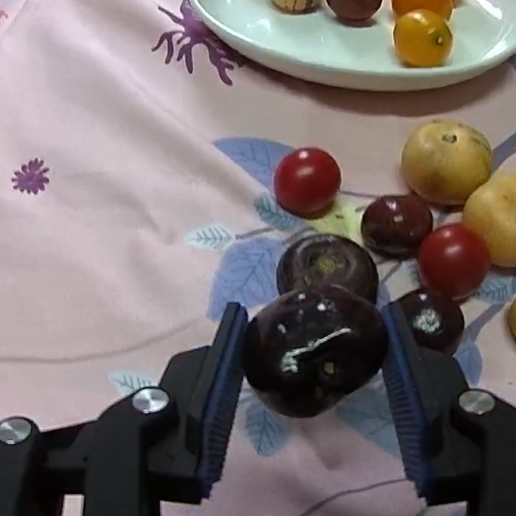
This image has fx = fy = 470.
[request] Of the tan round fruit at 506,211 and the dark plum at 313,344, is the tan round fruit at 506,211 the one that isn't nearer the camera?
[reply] Yes.
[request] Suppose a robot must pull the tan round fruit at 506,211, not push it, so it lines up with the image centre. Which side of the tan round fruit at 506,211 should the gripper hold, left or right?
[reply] Left.
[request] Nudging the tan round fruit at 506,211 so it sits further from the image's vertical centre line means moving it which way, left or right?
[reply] Right.
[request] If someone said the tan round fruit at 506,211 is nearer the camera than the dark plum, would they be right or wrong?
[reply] Wrong.
